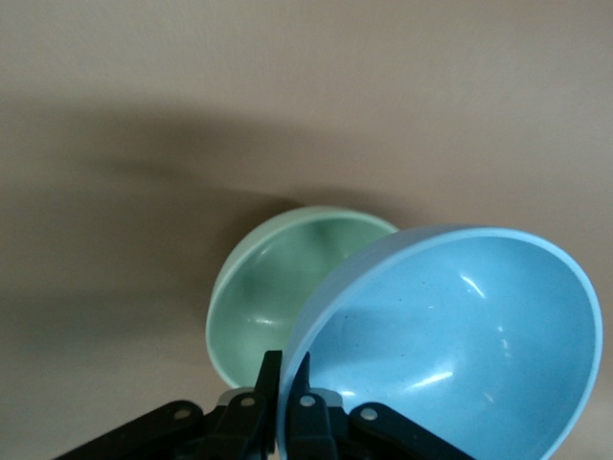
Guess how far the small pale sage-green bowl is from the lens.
22.7 cm
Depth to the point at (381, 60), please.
21.5 cm
